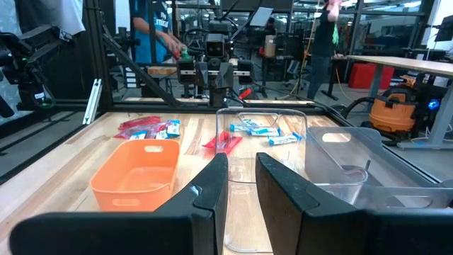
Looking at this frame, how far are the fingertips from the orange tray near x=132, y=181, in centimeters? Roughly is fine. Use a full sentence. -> The separation between the fingertips and the orange tray near x=132, y=181 measures 33 centimeters.
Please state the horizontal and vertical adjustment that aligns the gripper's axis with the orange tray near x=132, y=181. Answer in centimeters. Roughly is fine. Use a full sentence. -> Aligning the claw with the orange tray near x=132, y=181 in the gripper's frame takes 17 centimeters to the left and 17 centimeters down.
